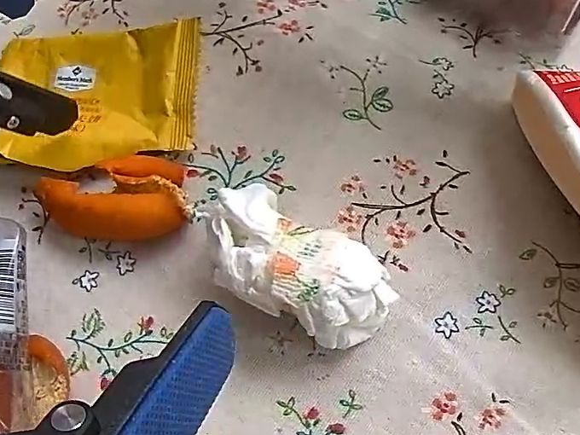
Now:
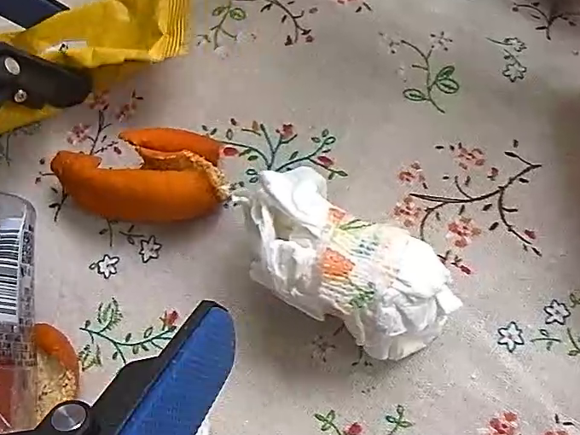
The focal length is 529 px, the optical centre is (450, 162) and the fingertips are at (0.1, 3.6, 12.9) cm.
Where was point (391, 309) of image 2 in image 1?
[335, 302]
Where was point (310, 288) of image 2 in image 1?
[264, 287]
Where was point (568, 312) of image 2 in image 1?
[498, 302]
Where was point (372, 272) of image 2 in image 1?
[316, 270]
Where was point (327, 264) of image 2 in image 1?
[277, 266]
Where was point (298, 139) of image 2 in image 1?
[251, 159]
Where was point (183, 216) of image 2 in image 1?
[154, 233]
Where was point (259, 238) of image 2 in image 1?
[220, 247]
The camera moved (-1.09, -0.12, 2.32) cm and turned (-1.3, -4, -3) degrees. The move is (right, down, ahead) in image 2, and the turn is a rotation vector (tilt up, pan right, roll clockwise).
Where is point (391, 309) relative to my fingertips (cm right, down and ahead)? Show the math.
Same point in image 1: (335, 302)
Lens distortion: too large to triangulate
Depth ≈ 13.6 cm
Right of the camera = (x − centre x) × depth ÷ focal length = (391 − 450) × 13.6 ÷ 529 = -1.5 cm
Down from the camera = (y − centre y) × depth ÷ focal length = (309 − 162) × 13.6 ÷ 529 = 3.8 cm
From the fingertips = (right, down, depth) − fingertips = (-1.5, 3.8, 13.6) − (0.1, 3.6, 12.9) = (-1.6, 0.2, 0.7) cm
Would the fingertips close on that exact spot? maybe
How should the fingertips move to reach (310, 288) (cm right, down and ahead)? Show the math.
Same point in image 1: (264, 287)
Lens distortion: too large to triangulate
Depth ≈ 13.1 cm
Right of the camera ≈ -3.6 cm
Down from the camera ≈ 3.3 cm
From the fingertips = (right, down, depth) − fingertips = (-3.6, 3.3, 13.1) − (0.1, 3.6, 12.9) = (-3.7, -0.3, 0.2) cm
Would the fingertips close on that exact spot? maybe
